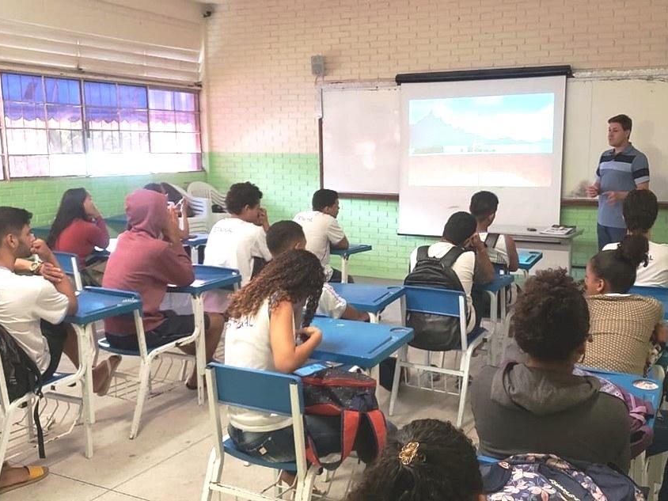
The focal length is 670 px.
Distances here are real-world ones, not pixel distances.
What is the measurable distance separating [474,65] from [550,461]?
5.91 metres

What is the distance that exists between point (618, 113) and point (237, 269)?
4.08 meters

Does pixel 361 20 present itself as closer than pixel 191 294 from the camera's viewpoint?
No

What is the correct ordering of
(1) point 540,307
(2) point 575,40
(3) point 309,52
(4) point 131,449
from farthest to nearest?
(3) point 309,52 → (2) point 575,40 → (4) point 131,449 → (1) point 540,307

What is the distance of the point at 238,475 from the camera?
3.20 metres

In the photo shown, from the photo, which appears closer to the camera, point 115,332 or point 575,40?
point 115,332

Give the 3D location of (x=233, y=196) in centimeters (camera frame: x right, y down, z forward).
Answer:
(-68, -37, 455)

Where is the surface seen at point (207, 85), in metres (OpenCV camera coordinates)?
(-1.62, -2.13, 8.64)

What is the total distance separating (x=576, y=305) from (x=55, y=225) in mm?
4302

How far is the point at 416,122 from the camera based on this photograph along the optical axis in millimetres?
7322

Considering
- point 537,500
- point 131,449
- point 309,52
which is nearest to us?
point 537,500

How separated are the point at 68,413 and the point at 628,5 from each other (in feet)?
19.1

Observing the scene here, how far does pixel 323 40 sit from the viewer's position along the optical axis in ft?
25.3

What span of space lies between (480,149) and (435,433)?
625cm

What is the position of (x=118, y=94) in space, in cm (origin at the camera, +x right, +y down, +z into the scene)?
(-246, -178, 768)

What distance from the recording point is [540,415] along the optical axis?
68.1 inches

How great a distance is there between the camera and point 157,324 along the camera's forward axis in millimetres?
3872

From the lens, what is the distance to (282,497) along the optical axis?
9.47ft

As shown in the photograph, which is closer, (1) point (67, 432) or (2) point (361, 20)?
(1) point (67, 432)

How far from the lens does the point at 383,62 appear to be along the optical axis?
7.41 m

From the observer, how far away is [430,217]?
292 inches

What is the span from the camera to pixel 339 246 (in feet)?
17.1

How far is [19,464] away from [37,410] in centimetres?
35
